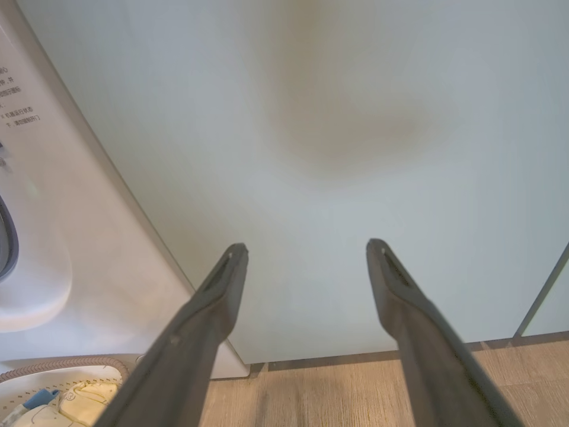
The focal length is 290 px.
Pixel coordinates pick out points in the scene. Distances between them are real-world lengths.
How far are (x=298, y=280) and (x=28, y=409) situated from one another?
44.2 centimetres

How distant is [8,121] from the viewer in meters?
0.215

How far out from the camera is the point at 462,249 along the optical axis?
286 mm

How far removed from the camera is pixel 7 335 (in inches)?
16.99

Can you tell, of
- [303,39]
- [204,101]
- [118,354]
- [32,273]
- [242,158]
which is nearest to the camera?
[303,39]

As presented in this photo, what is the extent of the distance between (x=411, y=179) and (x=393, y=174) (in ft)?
0.055

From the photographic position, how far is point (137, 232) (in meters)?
0.282

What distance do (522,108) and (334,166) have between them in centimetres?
14.2

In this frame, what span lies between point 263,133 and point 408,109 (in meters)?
0.105

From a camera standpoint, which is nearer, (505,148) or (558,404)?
(505,148)

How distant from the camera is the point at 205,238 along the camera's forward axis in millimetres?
285

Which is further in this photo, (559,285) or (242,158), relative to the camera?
(559,285)

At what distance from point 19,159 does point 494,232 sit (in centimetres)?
41.9

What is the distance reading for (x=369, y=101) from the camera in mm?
196

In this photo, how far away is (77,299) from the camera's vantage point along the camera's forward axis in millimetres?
358

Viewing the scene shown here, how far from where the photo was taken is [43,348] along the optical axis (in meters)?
0.454

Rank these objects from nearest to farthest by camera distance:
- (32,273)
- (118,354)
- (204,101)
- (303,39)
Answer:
(303,39)
(204,101)
(32,273)
(118,354)

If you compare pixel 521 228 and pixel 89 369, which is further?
pixel 89 369

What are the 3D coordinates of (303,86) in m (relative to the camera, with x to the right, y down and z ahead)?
(0.013, -0.084, 0.192)

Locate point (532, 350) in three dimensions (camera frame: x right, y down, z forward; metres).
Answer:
(0.424, 0.235, 0.453)

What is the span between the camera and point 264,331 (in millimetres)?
394

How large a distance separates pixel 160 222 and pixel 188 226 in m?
0.024

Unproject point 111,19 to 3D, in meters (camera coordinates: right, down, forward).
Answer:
(-0.101, -0.114, 0.173)
